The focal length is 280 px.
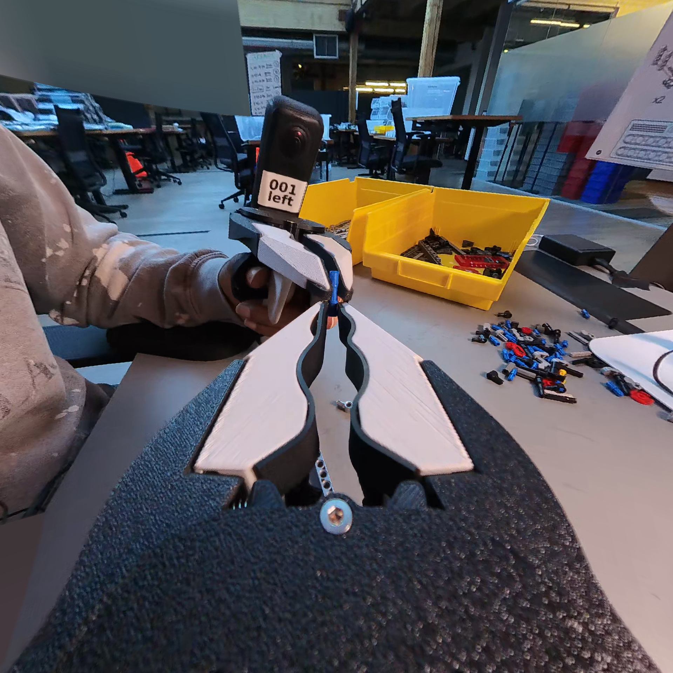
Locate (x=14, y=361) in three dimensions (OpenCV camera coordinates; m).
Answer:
(-0.224, 0.017, 0.196)

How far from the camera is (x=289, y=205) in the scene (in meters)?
0.262

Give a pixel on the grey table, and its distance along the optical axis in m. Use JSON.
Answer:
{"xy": [561, 456], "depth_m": 0.221}

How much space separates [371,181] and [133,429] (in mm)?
694

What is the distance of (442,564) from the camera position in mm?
46

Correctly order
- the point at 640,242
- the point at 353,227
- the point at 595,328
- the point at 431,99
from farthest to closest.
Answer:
the point at 431,99, the point at 640,242, the point at 353,227, the point at 595,328

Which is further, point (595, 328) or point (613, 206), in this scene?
point (613, 206)

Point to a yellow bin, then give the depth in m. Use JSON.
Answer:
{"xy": [448, 233], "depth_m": 0.621}

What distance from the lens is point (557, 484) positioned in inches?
7.98

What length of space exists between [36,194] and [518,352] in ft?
1.661

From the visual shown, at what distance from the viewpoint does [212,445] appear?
0.226 feet

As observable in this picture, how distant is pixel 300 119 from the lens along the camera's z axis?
0.697 ft

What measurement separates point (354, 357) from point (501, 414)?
0.215m

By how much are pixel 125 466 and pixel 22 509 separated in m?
0.057

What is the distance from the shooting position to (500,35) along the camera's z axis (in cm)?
461.2

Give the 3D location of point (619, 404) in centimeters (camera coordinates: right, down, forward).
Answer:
(26.2, 6.3, 26.1)

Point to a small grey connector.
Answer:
(344,404)

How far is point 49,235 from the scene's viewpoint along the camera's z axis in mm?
280

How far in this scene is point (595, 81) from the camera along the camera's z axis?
3526mm

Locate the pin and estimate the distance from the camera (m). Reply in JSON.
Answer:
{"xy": [334, 284], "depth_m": 0.150}
